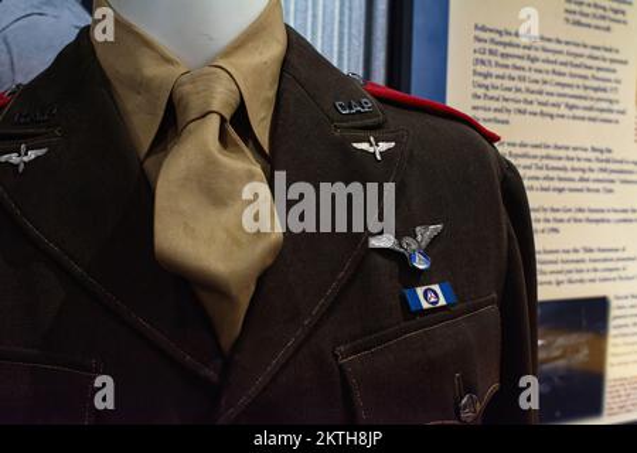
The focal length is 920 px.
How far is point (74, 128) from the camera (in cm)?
67.9
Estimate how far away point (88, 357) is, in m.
0.634
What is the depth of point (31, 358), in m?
0.635
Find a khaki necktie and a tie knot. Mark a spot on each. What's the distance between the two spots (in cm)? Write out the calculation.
Khaki necktie: at (210, 203), depth ≈ 60.8 cm
Tie knot: at (204, 95), depth ≈ 62.9 cm
Difference across the image ≈ 7.5 cm
Depth difference = 62.9 - 60.8 = 2.1 cm
Total distance = √(difference across the image² + depth difference²) = √(7.5² + 2.1²) = 7.8 cm
